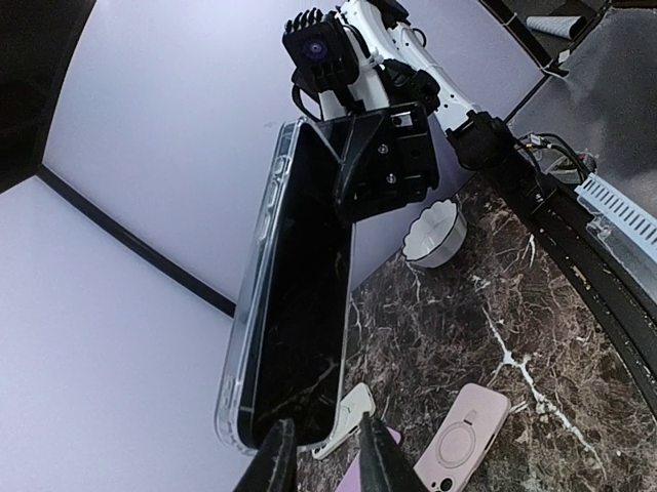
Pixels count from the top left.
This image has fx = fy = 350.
Input: Note to self: check how much farther pixel (342, 453) is from the camera than pixel (279, 333). Measure in cm. Format: JSON
Output: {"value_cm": 37}
Input: Note to self: check how much farther pixel (41, 338) is from the camera than pixel (606, 306). Measure in cm. Format: JSON
Output: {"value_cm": 29}
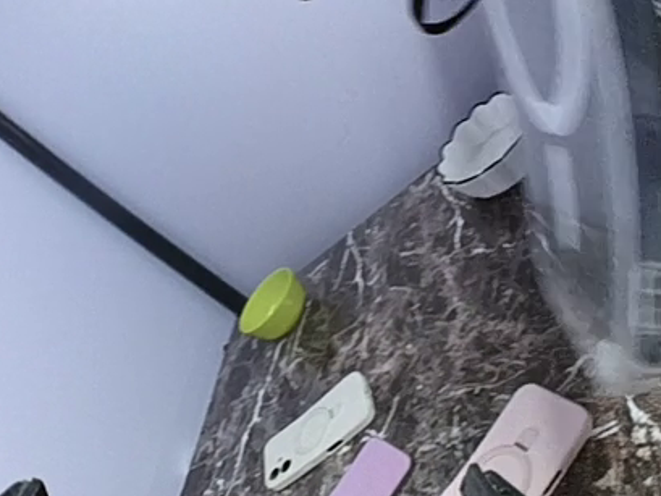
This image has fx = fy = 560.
Input: Note to self: check how much farther pixel (236, 226) is from the camera than pixel (585, 461). Measure in cm. Format: JSON
Output: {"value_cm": 66}
